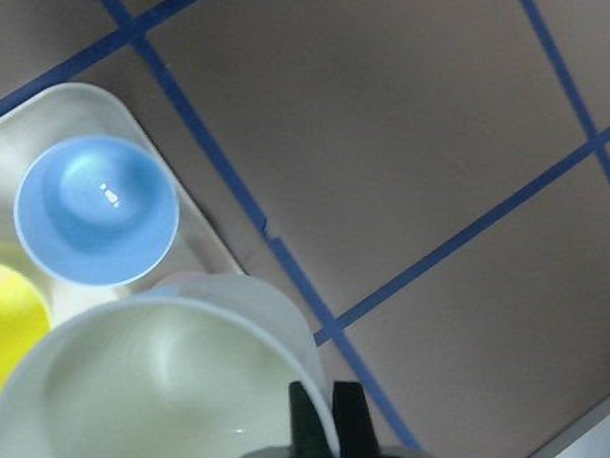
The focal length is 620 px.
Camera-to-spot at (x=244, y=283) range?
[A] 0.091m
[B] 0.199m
[B] 0.199m
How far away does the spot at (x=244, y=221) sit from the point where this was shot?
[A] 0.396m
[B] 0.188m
[A] 0.396m
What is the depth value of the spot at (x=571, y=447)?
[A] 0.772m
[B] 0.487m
[B] 0.487m
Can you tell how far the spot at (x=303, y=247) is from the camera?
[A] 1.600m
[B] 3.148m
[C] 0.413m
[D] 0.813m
[C] 0.413m
